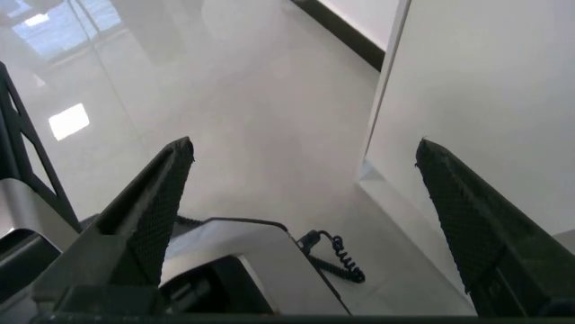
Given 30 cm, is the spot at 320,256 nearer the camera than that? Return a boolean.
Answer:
False
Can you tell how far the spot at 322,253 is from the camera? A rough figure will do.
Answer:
It's 42 cm away.
